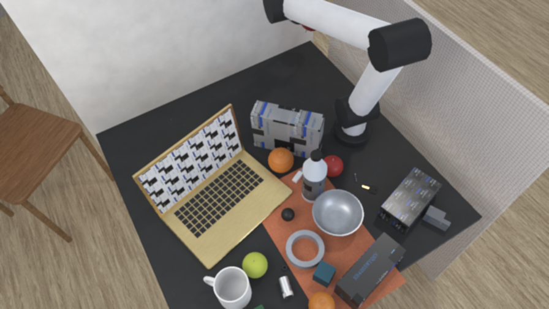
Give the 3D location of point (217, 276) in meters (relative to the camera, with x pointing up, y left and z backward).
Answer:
(-0.303, 0.143, -1.005)

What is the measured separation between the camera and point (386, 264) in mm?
1020

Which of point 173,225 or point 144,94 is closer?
point 173,225

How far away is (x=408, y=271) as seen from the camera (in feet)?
6.183

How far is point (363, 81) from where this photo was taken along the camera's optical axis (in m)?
1.050

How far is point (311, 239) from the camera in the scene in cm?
113.5

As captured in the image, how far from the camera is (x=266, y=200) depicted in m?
1.200

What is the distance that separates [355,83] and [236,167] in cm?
68.9

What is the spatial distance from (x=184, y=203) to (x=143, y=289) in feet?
2.959

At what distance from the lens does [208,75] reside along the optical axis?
1451mm

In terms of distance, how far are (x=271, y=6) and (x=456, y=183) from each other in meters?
0.849

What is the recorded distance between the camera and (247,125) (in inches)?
54.13

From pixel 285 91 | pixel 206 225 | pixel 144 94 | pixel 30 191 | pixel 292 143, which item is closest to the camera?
pixel 206 225

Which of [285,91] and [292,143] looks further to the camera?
[285,91]

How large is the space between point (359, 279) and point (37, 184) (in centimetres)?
140.4

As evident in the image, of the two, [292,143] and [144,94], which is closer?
[292,143]

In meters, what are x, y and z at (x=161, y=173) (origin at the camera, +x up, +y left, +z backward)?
(-0.052, 0.304, -1.086)

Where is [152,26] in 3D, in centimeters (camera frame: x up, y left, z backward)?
(37.8, 36.0, -119.0)

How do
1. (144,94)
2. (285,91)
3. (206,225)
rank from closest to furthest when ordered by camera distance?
1. (206,225)
2. (144,94)
3. (285,91)

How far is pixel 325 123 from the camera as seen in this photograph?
1368 millimetres

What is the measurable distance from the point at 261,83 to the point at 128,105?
471mm

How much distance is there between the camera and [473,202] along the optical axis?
133.8cm

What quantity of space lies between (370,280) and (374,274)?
1.9 centimetres
